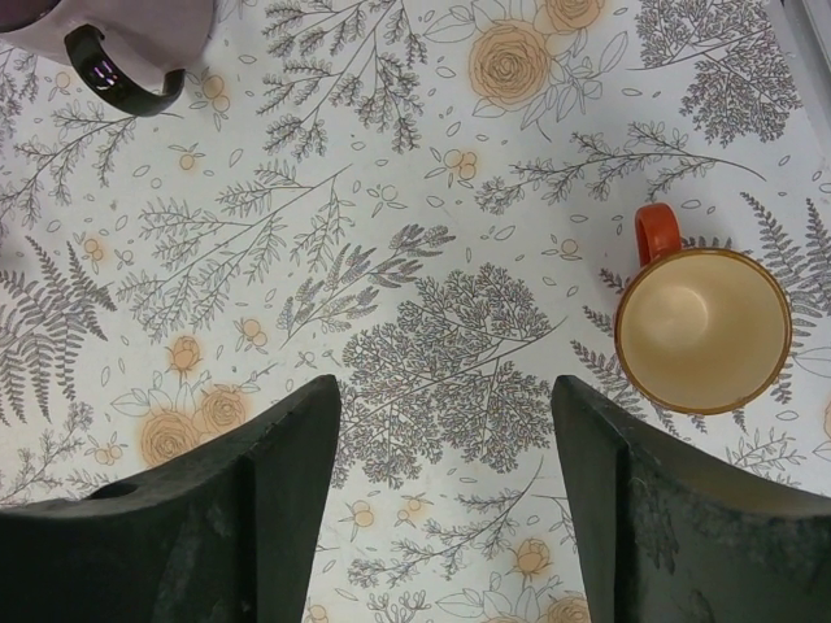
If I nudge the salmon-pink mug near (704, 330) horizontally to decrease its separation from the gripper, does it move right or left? left
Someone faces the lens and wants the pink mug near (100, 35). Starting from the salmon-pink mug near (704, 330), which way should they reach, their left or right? right
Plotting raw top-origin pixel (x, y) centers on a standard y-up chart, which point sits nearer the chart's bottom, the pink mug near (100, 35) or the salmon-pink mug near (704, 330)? the pink mug
